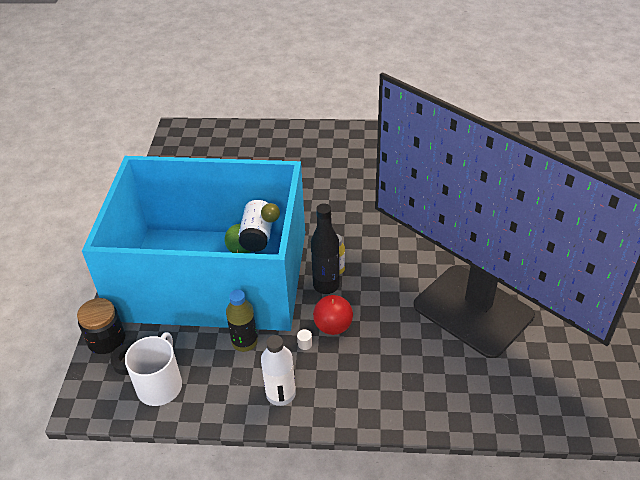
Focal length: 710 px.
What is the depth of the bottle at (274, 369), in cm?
130.2
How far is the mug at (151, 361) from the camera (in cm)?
137.8
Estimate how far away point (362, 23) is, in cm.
376.6
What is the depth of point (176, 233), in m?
1.732
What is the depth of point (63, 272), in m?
2.548
